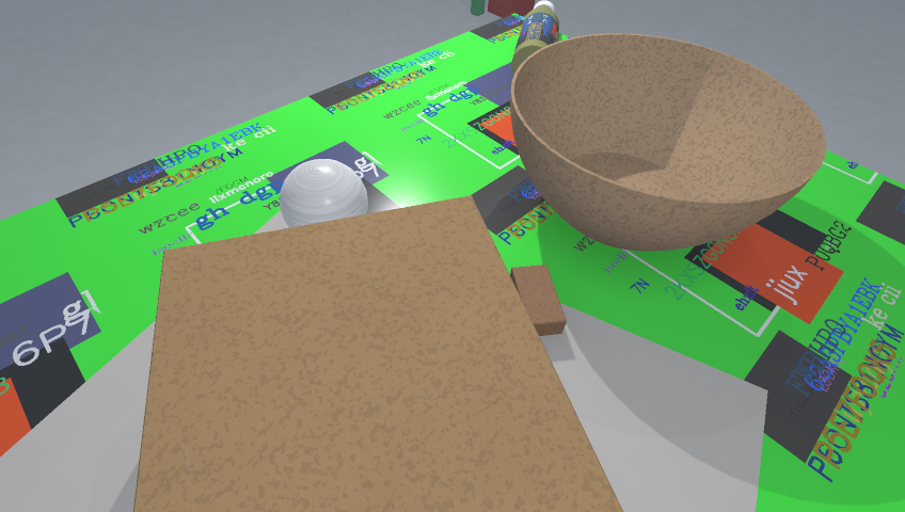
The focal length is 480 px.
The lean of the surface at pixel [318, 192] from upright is 54°.
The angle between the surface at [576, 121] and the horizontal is 54°.
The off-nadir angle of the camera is 41°.
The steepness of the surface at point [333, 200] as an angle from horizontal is 49°.
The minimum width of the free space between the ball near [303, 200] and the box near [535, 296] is 11.9 cm.
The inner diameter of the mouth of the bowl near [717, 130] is 22.2 cm.
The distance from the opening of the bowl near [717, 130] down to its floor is 9.6 cm.
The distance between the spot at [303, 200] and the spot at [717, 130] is 36.6 cm.
